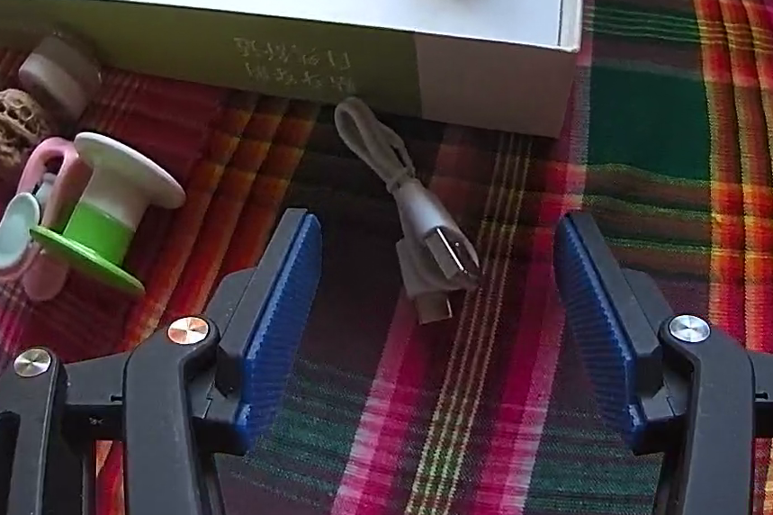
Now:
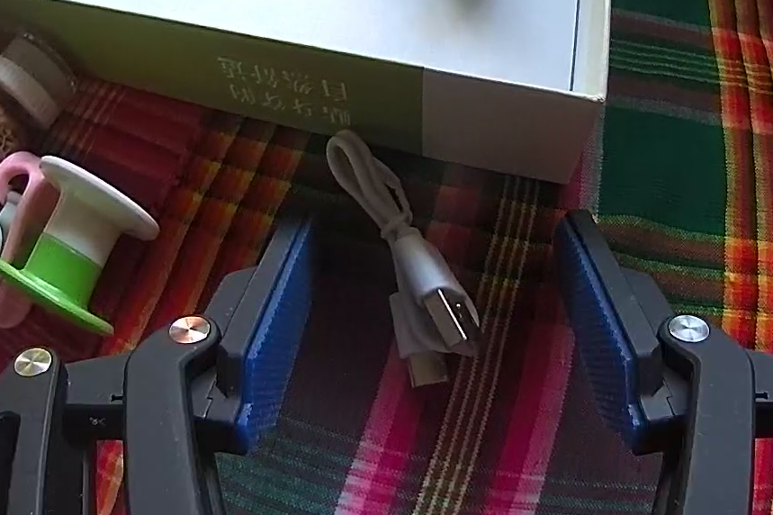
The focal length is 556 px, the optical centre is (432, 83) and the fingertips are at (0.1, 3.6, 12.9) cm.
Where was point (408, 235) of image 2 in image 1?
[411, 184]
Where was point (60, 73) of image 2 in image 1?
[88, 65]
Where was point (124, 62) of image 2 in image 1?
[147, 51]
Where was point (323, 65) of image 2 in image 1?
[328, 37]
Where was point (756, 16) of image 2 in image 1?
out of view
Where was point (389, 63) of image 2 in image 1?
[384, 30]
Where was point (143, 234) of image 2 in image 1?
[171, 202]
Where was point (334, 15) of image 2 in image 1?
out of view
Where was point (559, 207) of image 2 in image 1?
[551, 160]
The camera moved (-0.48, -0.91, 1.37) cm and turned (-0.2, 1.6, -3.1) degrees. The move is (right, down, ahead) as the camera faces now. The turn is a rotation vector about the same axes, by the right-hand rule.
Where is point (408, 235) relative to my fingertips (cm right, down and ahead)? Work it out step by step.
Same point in image 1: (411, 184)
Lens distortion: small
Corrected for the turn = (411, 184) rotated by (0.2, -1.6, 3.1) degrees = (390, 180)
Shift in y = 180 − 235 = -55 px
Pixels from centre = 180 − 83 = 97 px
Depth = (focal length × move down − pixels from centre × move ahead) ÷ shift = (556 × (-0.91) − 97 × 1.37) ÷ (-55) = (-505.96 − 132.89) ÷ (-55) = -638.85 ÷ (-55) = 11.6 cm
Right of the camera = (x − centre x) × depth ÷ focal length = (408 − 432) × 11.6 ÷ 556 = -0.5 cm
Down from the camera = (y − centre y) × depth ÷ focal length = (235 − 83) × 11.6 ÷ 556 = 3.2 cm
Offset = (right, down, depth) − fingertips = (-0.5, 3.2, 11.6) − (0.1, 3.6, 12.9) = (-0.6, -0.4, -1.3) cm
If I closed now, would that point be between the fingertips? yes
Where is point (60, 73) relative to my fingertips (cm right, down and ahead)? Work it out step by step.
Same point in image 1: (88, 65)
Lens distortion: too large to triangulate
Estimated depth ≈ 13.6 cm
Right of the camera ≈ -10.9 cm
Down from the camera ≈ -0.3 cm
Offset = (right, down, depth) − fingertips = (-10.9, -0.3, 13.6) − (0.1, 3.6, 12.9) = (-11.0, -3.9, 0.7) cm
If I closed now, would that point be between the fingertips? no
